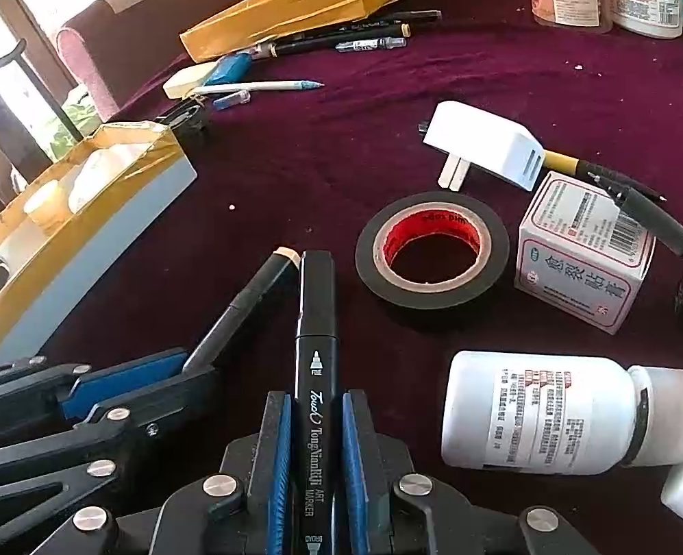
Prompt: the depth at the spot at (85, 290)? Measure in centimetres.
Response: roughly 22.7 centimetres

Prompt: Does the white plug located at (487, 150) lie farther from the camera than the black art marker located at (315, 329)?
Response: yes

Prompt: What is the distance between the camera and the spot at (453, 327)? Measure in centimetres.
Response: roughly 15.4 centimetres

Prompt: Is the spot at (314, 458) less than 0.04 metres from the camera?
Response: no

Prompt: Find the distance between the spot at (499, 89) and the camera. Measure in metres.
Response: roughly 0.249 metres

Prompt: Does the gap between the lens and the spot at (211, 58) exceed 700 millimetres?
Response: no

